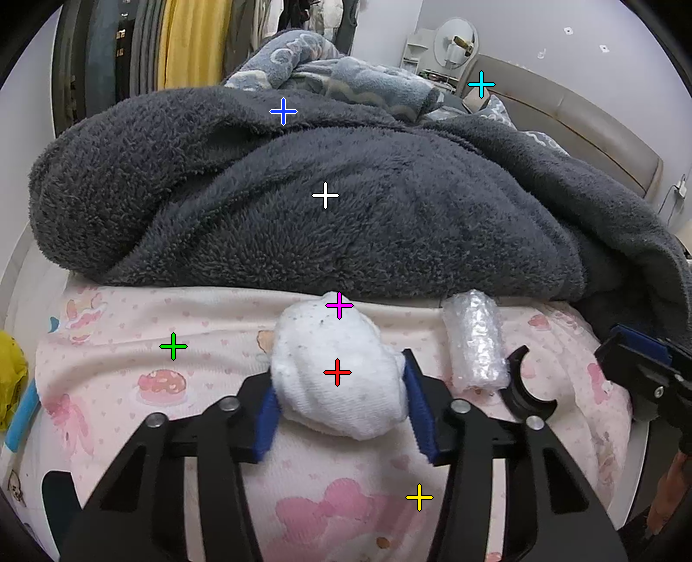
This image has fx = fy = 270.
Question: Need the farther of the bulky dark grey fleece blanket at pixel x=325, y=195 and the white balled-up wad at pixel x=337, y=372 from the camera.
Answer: The bulky dark grey fleece blanket.

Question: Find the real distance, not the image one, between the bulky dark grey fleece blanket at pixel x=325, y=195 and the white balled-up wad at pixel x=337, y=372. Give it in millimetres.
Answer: Around 99 millimeters.

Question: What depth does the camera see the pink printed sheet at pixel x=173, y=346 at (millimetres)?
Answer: Around 112 millimeters.

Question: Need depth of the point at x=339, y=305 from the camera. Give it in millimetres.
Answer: Around 111 millimeters.

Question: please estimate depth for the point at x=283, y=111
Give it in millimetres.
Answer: Around 175 millimeters.

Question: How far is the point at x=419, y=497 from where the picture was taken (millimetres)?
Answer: Around 89 millimeters.

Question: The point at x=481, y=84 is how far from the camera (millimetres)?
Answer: Around 1105 millimeters.

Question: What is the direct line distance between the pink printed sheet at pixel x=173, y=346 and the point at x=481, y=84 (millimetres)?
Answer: Around 1845 millimeters.

